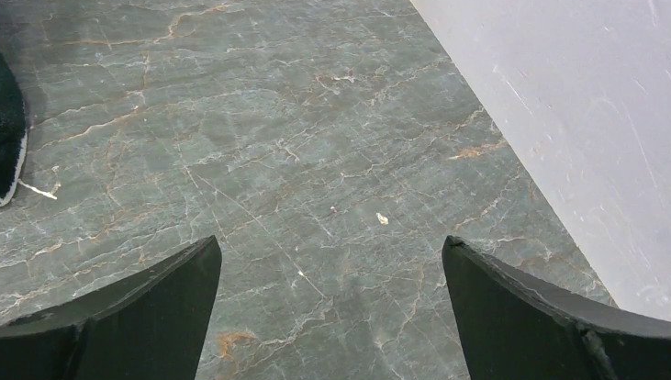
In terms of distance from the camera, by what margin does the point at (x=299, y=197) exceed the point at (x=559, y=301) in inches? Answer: Close to 7.2 inches.
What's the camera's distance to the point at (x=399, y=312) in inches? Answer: Maybe 9.2 inches.
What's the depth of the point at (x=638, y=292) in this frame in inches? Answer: It's 11.4 inches away.
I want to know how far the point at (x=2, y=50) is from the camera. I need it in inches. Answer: 11.3 inches.
